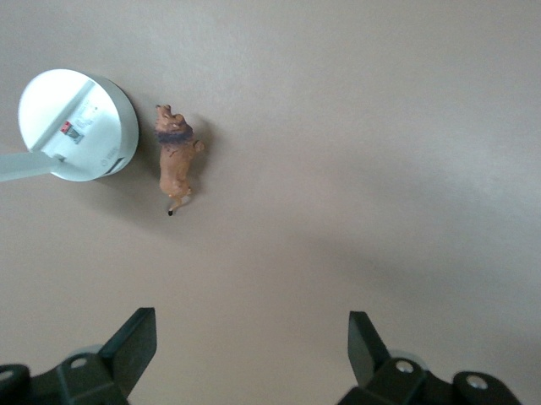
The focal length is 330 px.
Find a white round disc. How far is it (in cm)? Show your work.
Location: (78, 126)
Endpoints: (19, 125), (138, 124)
Size in pixels = √((138 - 19)² + (125 - 124)²) = 119 px
Physical size ≈ 12.5 cm
Distance from the camera = focal length × physical size / size in pixels = 330 × 12.5 / 119 = 34.7 cm
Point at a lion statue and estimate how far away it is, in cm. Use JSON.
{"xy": [174, 159], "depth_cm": 31.9}
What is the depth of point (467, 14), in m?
0.307
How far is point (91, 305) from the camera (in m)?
0.445
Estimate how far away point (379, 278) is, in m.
0.387
